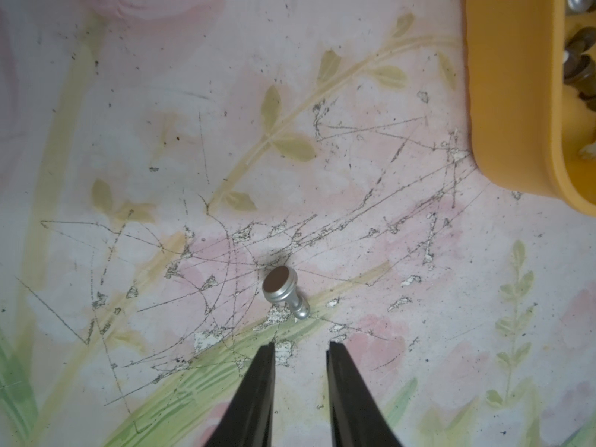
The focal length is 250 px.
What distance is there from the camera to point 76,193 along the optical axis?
0.151 metres

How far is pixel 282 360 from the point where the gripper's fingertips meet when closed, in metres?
0.112

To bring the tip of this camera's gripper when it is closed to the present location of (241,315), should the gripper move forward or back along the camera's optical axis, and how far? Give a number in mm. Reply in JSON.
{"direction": "forward", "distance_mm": 86}

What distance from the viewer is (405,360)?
0.215m

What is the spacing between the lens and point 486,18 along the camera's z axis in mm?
145

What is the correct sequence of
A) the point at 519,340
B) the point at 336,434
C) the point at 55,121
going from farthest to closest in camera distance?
the point at 519,340
the point at 55,121
the point at 336,434

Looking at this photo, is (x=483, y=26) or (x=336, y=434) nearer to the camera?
(x=336, y=434)

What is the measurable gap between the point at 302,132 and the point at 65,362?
0.211 meters

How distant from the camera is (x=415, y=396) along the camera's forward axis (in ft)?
0.736

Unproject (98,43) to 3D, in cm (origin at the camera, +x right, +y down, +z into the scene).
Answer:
(-11.0, -9.3, 13.8)

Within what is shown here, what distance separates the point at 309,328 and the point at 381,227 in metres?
0.091

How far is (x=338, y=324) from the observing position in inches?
7.77

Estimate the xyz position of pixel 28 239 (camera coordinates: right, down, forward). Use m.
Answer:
(-0.160, 0.009, 0.151)

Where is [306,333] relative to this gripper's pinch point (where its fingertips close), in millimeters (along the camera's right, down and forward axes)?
(4, 30, 98)

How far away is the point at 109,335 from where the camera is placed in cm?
17.0

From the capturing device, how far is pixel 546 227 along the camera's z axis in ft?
0.697

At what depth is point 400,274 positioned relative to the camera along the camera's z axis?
19.8 centimetres

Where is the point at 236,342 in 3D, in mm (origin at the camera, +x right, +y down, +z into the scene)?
(-45, 81, 186)

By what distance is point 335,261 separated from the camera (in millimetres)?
187

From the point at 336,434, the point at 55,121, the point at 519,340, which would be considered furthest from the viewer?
the point at 519,340

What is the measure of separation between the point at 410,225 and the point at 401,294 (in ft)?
0.174

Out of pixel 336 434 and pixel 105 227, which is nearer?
pixel 336 434

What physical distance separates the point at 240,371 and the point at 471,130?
24.2 cm

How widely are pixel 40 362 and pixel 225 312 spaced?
0.389 ft

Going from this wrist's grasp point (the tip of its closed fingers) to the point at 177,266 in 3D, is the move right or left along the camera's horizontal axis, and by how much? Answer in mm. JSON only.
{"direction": "left", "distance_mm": 82}

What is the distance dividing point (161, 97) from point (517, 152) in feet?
0.691
